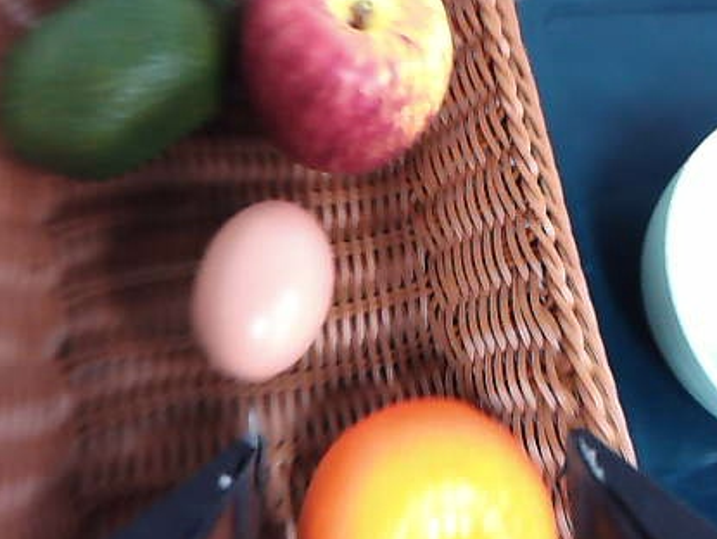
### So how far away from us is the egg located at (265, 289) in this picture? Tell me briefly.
24.8 cm.

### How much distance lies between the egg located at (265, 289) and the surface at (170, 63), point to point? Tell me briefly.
About 7.6 cm, straight-line.

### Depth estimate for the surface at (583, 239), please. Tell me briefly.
32.8 cm or so.

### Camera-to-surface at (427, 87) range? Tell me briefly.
The camera is 25.2 cm from the surface at (427, 87).

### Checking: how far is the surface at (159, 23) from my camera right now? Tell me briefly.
Roughly 24.7 cm from the viewpoint.

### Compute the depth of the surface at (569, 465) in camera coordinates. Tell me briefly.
I'd estimate 11.9 cm.

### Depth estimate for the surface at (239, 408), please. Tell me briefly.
Somewhere near 27.5 cm.

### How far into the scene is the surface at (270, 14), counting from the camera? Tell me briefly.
It's about 24.5 cm away.

